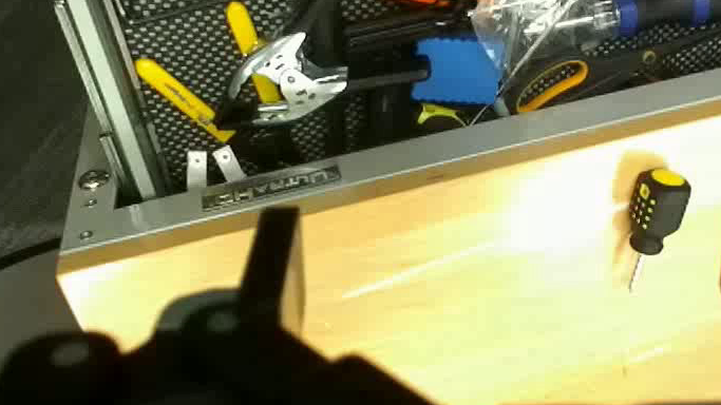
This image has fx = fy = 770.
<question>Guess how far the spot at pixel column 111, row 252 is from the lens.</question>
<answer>Approximately 51.0 cm</answer>
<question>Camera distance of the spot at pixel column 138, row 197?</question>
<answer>Approximately 58.3 cm</answer>
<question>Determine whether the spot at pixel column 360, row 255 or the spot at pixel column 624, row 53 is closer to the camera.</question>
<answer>The spot at pixel column 360, row 255</answer>
